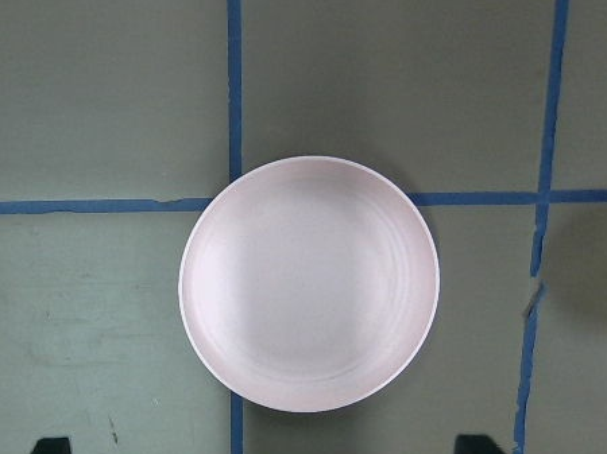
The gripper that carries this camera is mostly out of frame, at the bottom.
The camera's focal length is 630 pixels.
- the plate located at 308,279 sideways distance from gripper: right by 5.3 centimetres
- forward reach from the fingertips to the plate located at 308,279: 33.9 centimetres
